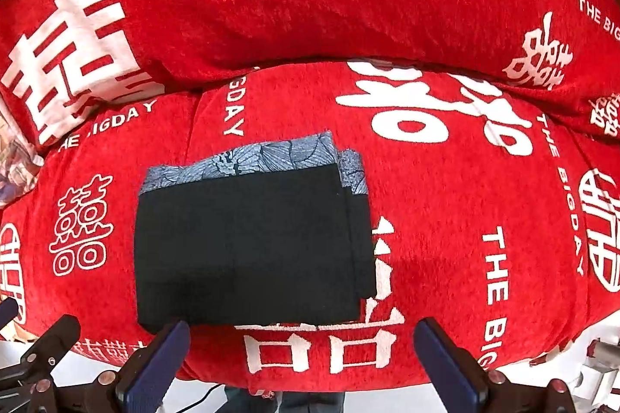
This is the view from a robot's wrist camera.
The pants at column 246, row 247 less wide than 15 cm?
nope
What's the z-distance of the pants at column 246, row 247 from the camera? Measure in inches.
11
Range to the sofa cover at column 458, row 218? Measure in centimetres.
31
